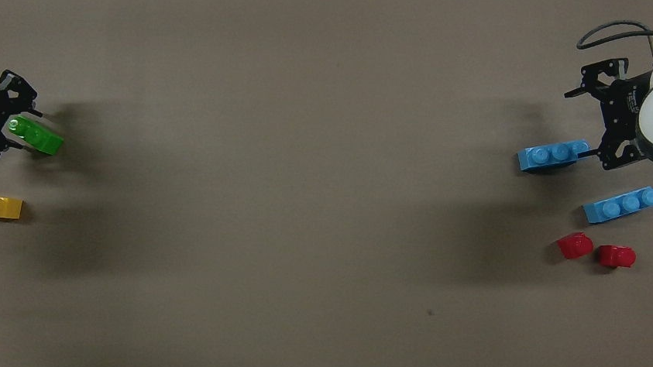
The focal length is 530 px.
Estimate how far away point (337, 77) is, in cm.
88.0
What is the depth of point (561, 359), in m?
0.82
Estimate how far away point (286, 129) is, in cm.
87.3
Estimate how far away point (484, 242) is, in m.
0.85
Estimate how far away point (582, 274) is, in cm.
84.1
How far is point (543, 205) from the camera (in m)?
0.85
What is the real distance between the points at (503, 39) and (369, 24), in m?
0.23
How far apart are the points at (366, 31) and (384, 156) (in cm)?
21.3
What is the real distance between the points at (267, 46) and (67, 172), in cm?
38.3
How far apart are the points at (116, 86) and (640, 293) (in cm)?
91.0
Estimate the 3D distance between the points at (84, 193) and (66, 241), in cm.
8.0
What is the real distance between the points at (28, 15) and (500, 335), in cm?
93.2
